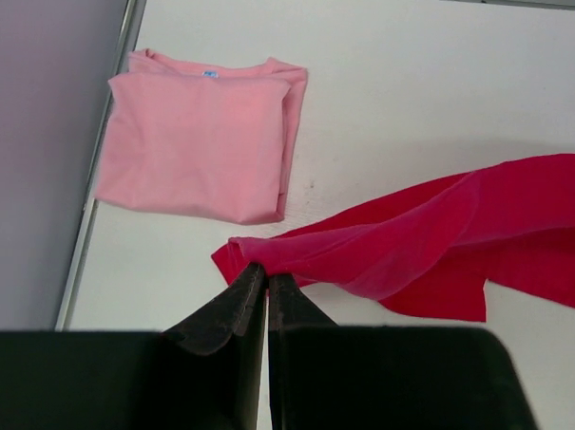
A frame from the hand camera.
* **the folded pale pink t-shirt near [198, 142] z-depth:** 49.3 cm.
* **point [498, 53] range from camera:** 49.3 cm.
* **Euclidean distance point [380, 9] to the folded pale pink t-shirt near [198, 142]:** 31.3 cm.
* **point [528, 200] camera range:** 27.6 cm.
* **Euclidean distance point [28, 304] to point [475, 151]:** 61.5 cm.
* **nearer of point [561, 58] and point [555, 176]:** Point [555, 176].
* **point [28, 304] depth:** 47.8 cm.
